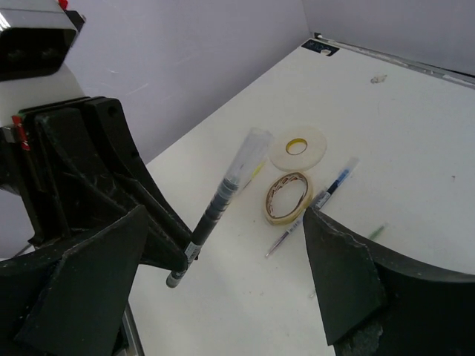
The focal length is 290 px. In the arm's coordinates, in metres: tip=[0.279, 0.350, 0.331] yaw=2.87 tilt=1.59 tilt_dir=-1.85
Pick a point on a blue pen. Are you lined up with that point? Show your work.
Blue pen: at (323, 196)
Going straight down, the gripper lands at: (325, 342)
Gap right in the image ≈ 0.039 m
Gap up in the image ≈ 0.213 m
Image right, in the arm's axes = (cos(yaw), sin(yaw)) = (cos(2.87), sin(2.87)) = (-0.963, 0.268)
Image up, in the arm's axes = (-sin(yaw), cos(yaw)) = (-0.268, -0.963)
Move = gap right × image right + gap up × image up = 0.039 × (-0.963, 0.268) + 0.213 × (-0.268, -0.963) = (-0.095, -0.195) m
Target = tip + move = (0.279, 0.350) + (-0.095, -0.195) = (0.184, 0.155) m
Length of the move = √((-0.095)² + (-0.195)²) = 0.217 m
Lined up (within 0.02 m)? 0.217 ≥ 0.02, so no
